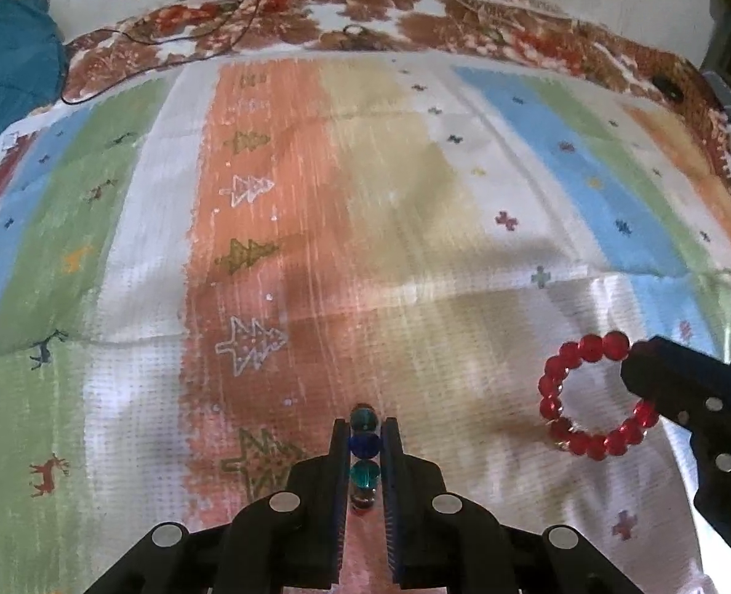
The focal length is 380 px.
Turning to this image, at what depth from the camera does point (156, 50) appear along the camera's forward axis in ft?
1.536

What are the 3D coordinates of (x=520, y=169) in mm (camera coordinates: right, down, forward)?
(143, -122, 319)

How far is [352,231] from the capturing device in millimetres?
257

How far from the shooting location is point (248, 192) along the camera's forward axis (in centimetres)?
27.4

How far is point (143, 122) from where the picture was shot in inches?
13.13

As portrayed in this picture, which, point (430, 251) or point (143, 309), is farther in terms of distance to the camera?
point (430, 251)

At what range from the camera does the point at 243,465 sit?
16.7 cm

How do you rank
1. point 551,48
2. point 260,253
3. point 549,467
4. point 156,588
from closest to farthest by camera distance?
point 156,588
point 549,467
point 260,253
point 551,48

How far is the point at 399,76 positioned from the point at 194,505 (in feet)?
1.582

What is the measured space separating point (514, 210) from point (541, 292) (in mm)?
80

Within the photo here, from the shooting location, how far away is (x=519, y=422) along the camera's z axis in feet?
0.624

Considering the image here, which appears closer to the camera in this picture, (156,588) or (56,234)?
(156,588)

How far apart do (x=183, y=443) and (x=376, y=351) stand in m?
0.118

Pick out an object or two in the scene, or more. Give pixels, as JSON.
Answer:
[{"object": "red bracelet", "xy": [589, 396]}]

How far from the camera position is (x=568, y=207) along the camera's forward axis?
0.972 ft

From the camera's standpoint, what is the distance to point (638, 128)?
47.3 centimetres

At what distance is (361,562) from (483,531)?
121mm

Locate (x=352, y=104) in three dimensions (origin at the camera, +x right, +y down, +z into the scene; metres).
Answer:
(-0.013, -0.204, 0.362)
